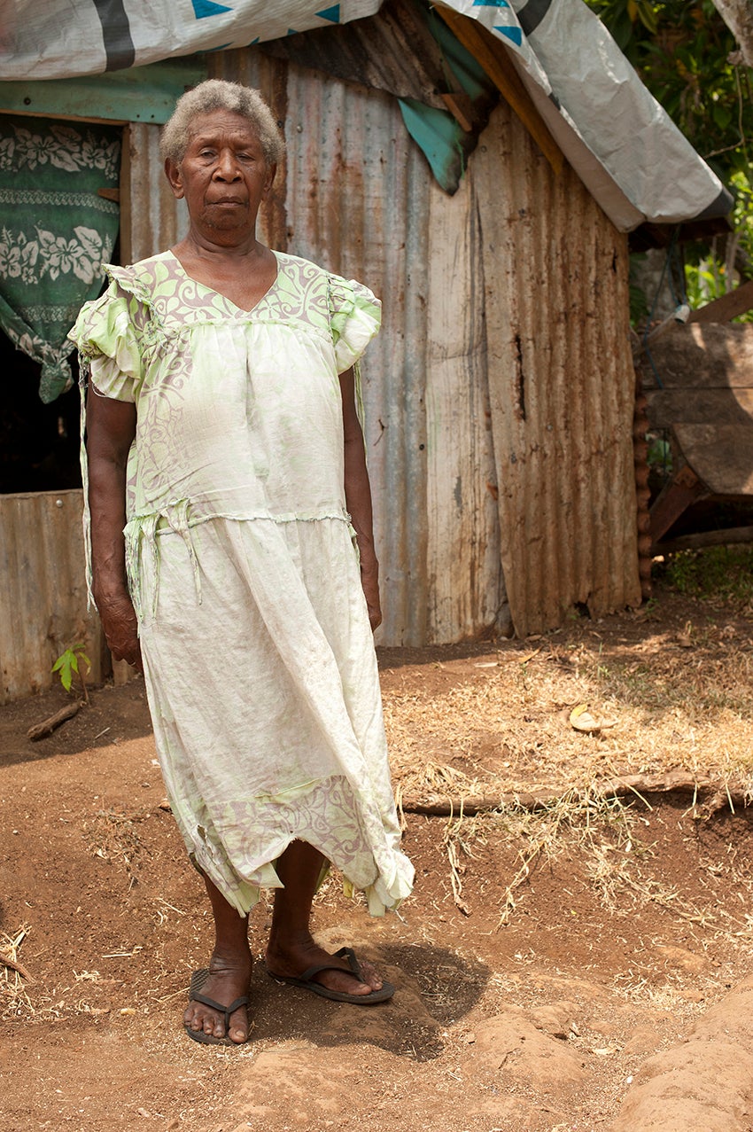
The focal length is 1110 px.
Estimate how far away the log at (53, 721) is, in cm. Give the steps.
Edges: (28, 738), (85, 703)
True span ≈ 26.9 cm
Span in the image = √((85 − 28)² + (738 − 703)²) = 67 px
Distance = focal length × true span ÷ span in the image = 1110 × 26.9 ÷ 67 = 445.7 cm
